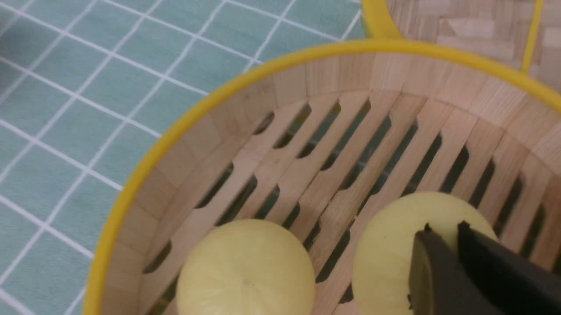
The distance between the lens and the spot at pixel (441,228) is 12.0 centimetres.
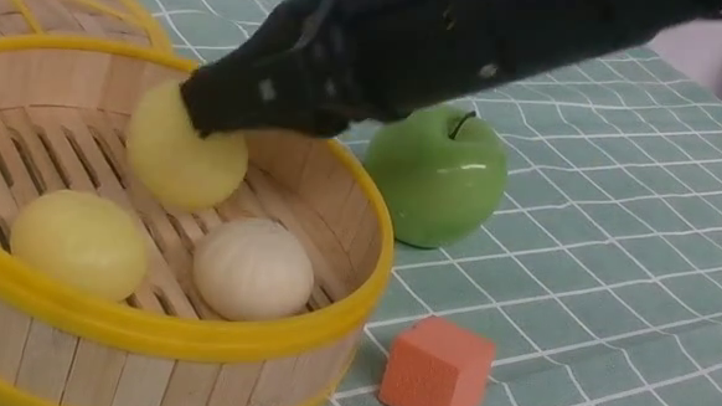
The distance between the lens and the spot at pixel (124,232) is 44.7 centimetres.
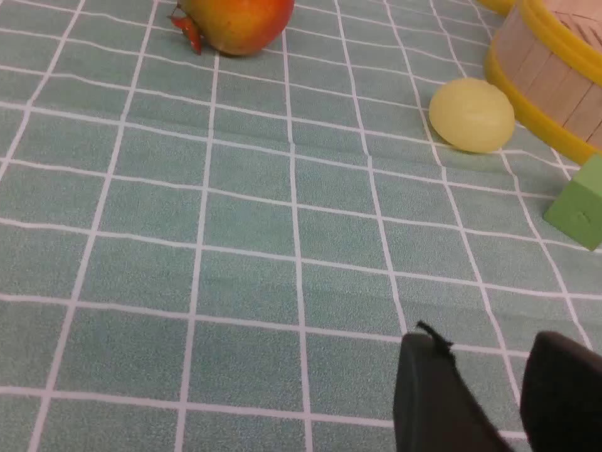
The distance between the lens and the spot at pixel (227,361) is 22.0 centimetres.
